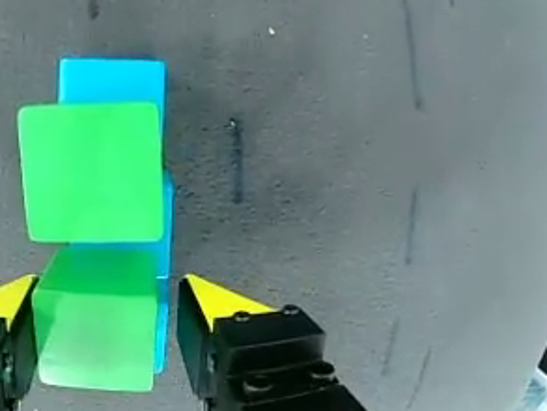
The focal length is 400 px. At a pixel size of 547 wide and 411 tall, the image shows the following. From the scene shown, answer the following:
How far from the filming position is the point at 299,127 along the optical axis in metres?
0.14

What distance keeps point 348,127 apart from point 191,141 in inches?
2.42

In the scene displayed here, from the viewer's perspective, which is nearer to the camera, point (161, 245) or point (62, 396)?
point (161, 245)

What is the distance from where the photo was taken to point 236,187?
143mm

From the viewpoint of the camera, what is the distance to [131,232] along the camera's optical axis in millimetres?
79

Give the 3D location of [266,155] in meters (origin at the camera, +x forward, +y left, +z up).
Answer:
(0.144, 0.003, 0.018)

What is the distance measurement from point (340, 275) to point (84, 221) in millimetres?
118

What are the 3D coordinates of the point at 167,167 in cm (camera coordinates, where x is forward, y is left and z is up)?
(13.3, 3.7, 1.3)

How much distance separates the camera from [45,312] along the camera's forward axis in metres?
0.07

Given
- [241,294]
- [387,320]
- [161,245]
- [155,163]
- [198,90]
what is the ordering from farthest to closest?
[387,320]
[241,294]
[198,90]
[161,245]
[155,163]

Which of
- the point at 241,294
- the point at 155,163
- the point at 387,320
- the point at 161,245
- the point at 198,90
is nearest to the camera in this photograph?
the point at 155,163

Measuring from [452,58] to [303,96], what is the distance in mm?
81

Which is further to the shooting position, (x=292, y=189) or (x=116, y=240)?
(x=292, y=189)

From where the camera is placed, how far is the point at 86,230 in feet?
0.25

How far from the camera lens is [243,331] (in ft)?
0.27

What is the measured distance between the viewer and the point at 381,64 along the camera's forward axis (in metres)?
0.15

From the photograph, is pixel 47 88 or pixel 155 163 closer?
pixel 155 163

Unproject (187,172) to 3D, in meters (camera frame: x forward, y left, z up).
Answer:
(0.137, 0.030, 0.012)

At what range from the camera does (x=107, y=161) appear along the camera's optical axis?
7.3 cm

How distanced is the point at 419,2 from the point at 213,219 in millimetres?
126

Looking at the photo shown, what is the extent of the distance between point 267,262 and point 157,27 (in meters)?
0.10

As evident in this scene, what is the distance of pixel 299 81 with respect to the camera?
14.1 centimetres
